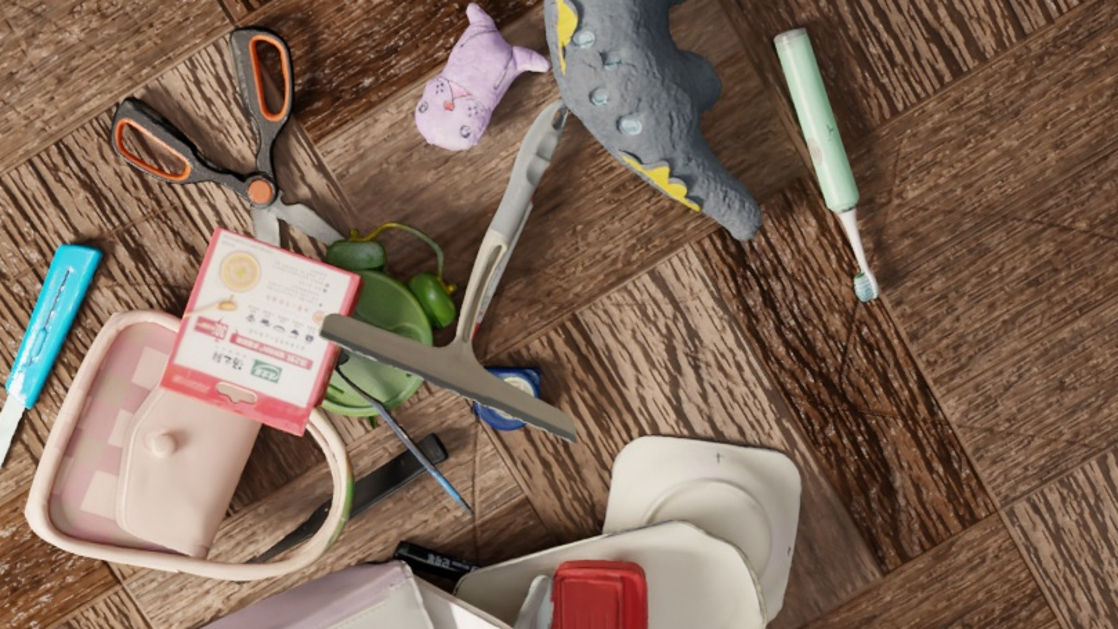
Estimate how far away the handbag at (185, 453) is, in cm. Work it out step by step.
Edges: (60, 407), (338, 538)
Real span parallel to the image plane ≈ 24.0 cm
Apparent span = sqrt((338 - 60)^2 + (538 - 407)^2) = 307 px
Focal length ≈ 1270 px
Depth = focal length * real span / apparent span = 1270 * 24.0 / 307 = 99.3 cm
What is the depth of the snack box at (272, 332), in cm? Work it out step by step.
Edges: (290, 251), (233, 412)
Real span parallel to the image plane ≈ 12.7 cm
Apparent span = sqrt((290 - 233)^2 + (412 - 251)^2) = 171 px
Depth = focal length * real span / apparent span = 1270 * 12.7 / 171 = 94.3 cm
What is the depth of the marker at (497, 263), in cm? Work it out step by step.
Edges: (526, 202), (467, 341)
Real span parallel to the image plane ≈ 12.2 cm
Apparent span = sqrt((526 - 467)^2 + (341 - 202)^2) = 151 px
Depth = focal length * real span / apparent span = 1270 * 12.2 / 151 = 102.6 cm
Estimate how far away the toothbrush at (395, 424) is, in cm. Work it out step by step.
Edges: (339, 353), (468, 513)
Real span parallel to the image plane ≈ 16.1 cm
Apparent span = sqrt((468 - 339)^2 + (513 - 353)^2) = 206 px
Depth = focal length * real span / apparent span = 1270 * 16.1 / 206 = 99.3 cm
